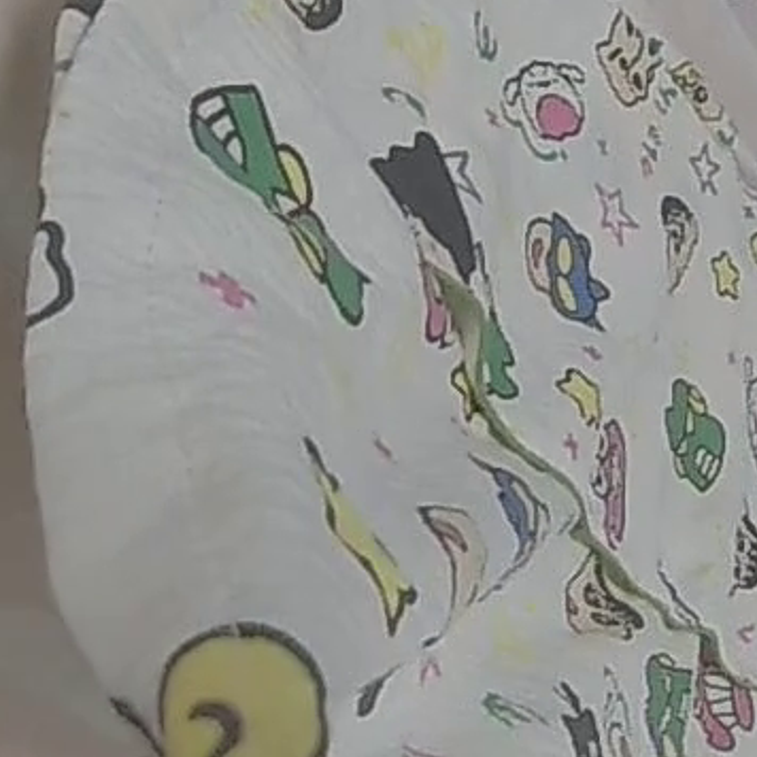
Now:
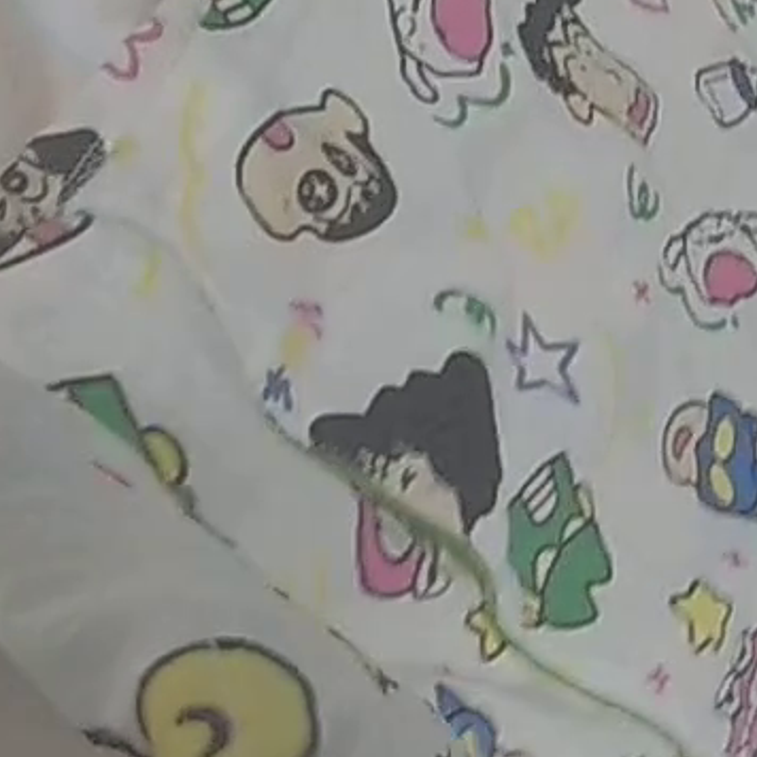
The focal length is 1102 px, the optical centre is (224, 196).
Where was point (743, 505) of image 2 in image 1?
[583, 313]
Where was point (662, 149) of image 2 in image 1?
[498, 1]
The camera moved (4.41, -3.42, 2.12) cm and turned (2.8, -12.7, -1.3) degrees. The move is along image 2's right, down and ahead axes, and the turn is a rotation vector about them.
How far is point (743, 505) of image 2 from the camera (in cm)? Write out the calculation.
In image 1: (583, 313)
Lens distortion: too large to triangulate
Depth ≈ 32.5 cm
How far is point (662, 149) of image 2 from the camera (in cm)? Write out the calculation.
In image 1: (498, 1)
Lens distortion: too large to triangulate
Depth ≈ 34.4 cm
